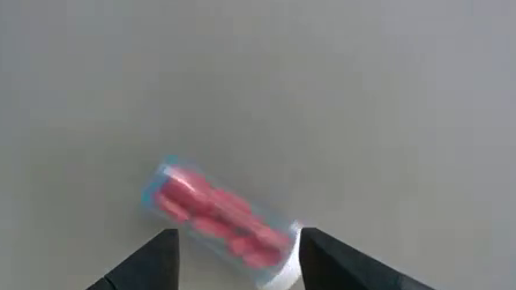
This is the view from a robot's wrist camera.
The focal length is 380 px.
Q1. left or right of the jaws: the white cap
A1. right

